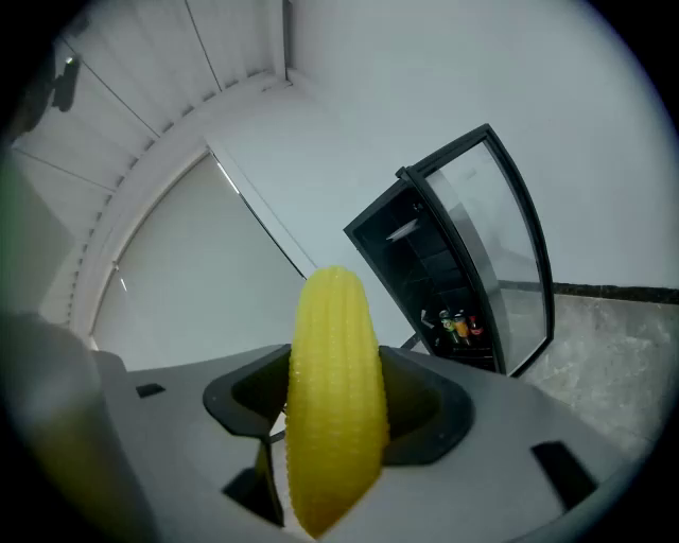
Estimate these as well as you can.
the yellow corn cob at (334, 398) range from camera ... 0.06 m
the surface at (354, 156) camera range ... 1.11 m
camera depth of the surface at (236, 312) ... 1.13 m
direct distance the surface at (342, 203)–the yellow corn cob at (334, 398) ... 1.17 m
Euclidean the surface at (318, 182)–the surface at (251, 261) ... 0.79 m
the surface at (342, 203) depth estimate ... 1.10 m
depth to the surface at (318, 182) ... 1.08 m
